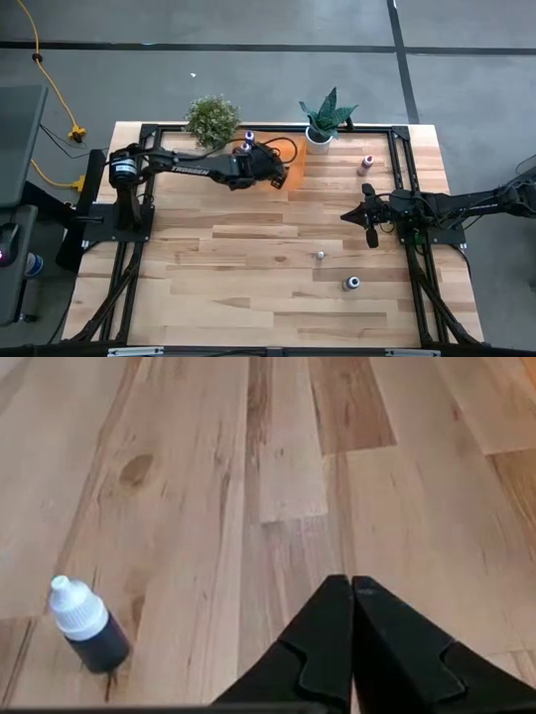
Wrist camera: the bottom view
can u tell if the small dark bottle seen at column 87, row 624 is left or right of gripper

left

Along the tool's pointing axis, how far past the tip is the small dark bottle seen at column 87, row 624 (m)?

0.070

